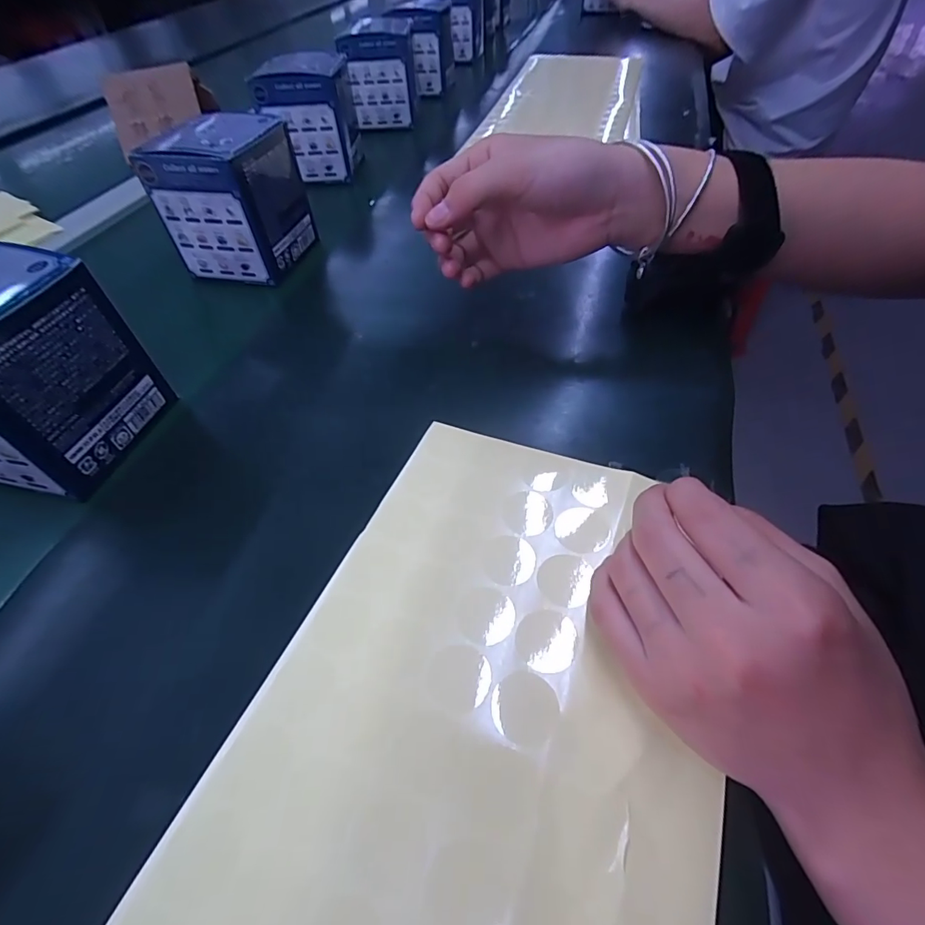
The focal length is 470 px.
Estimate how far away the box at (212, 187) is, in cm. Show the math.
Edge pixels: (191, 119), (276, 283)
Real size ≈ 14.2 cm
Size in pixels = √((276 − 191)² + (283 − 119)²) = 185 px
Depth = focal length × real size / size in pixels = 470 × 14.2 / 185 = 36.1 cm
